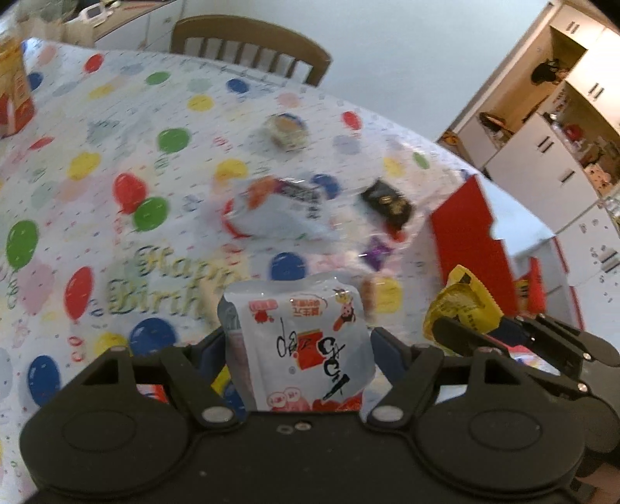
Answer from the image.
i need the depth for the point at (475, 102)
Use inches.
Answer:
89
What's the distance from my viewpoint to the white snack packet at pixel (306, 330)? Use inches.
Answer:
5
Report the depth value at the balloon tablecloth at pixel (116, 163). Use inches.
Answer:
10
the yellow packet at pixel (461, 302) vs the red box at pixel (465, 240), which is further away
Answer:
red box
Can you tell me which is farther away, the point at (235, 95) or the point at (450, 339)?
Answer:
point at (235, 95)
